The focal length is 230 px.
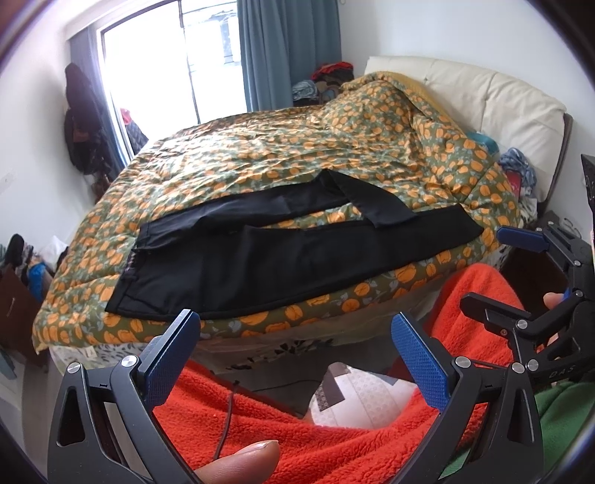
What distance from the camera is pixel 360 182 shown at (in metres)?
0.634

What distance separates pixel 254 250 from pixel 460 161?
0.745 meters

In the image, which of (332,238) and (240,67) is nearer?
(332,238)

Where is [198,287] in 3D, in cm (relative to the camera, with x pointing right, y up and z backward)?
(-18.8, -7.9, -41.5)

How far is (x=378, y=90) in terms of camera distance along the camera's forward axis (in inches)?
41.68

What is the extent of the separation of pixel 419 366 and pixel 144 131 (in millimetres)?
3840

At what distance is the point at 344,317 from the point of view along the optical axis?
467 mm

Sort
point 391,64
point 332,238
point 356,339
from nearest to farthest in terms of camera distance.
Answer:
point 332,238 → point 356,339 → point 391,64

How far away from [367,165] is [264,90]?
6.273 feet

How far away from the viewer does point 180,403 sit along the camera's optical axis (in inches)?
7.85

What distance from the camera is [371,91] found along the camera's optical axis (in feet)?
3.586

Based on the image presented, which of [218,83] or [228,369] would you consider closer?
[228,369]

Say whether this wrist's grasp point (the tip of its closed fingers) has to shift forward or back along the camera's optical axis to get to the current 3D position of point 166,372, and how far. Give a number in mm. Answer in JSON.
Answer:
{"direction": "back", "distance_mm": 60}

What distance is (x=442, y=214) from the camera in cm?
52.4

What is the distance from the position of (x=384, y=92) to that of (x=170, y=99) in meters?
2.772

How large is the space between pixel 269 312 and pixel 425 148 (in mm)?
926

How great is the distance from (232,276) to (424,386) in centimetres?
40.4

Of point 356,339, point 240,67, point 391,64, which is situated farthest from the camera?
point 240,67

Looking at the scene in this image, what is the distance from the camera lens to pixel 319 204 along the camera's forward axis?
614 millimetres

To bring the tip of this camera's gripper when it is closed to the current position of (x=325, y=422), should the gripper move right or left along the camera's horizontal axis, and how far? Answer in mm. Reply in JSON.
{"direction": "right", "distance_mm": 40}

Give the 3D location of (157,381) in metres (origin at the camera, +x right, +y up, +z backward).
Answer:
(-0.051, -0.050, -0.064)

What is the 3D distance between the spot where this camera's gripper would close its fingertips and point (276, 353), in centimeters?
46.4

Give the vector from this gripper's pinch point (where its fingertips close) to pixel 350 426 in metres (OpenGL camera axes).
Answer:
(0.070, -0.194, -0.090)

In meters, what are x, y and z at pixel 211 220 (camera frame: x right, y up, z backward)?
(-0.200, 0.063, -0.524)

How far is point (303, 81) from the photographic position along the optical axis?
6.886 feet

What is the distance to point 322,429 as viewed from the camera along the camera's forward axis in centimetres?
19.5

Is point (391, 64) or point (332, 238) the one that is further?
point (391, 64)
